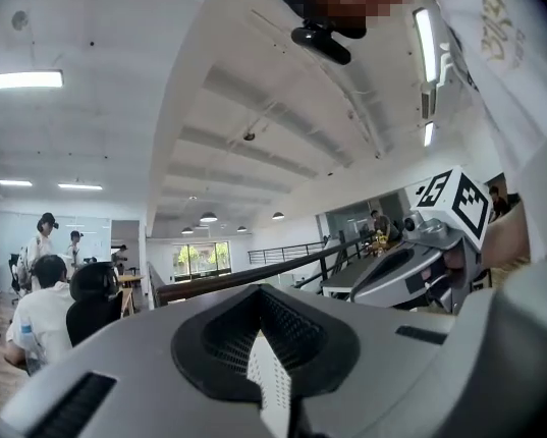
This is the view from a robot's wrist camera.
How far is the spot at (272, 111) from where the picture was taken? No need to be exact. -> I'd estimate 104 inches.
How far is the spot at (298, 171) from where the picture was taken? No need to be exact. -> I'd estimate 217 inches.
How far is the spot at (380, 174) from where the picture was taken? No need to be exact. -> I'd estimate 183 inches.
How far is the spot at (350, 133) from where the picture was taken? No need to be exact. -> I'd estimate 147 inches.
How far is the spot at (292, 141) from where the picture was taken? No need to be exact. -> I'd estimate 151 inches.
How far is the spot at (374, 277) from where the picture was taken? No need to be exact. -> I'd estimate 6 inches.
